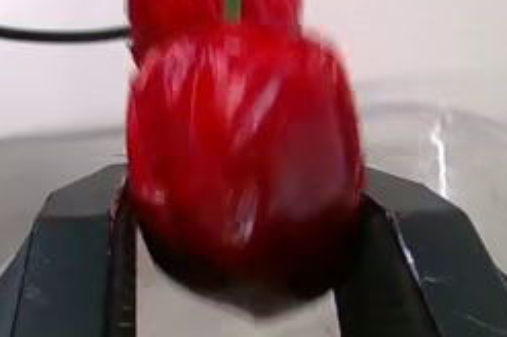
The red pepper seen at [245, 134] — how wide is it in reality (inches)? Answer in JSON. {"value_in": 0.9}
